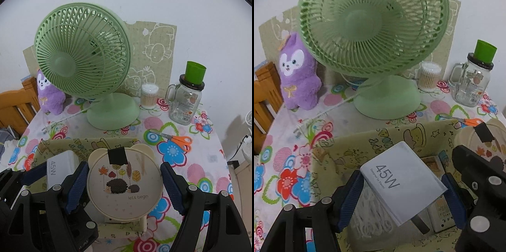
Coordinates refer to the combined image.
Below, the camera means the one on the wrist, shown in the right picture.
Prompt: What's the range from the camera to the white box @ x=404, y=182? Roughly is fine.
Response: 9 cm

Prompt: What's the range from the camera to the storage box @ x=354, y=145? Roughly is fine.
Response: 17 cm

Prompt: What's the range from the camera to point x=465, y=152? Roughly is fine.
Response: 8 cm

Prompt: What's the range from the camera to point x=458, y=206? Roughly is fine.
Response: 6 cm

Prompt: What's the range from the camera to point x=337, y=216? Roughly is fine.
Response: 6 cm

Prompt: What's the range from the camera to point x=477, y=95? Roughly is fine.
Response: 29 cm

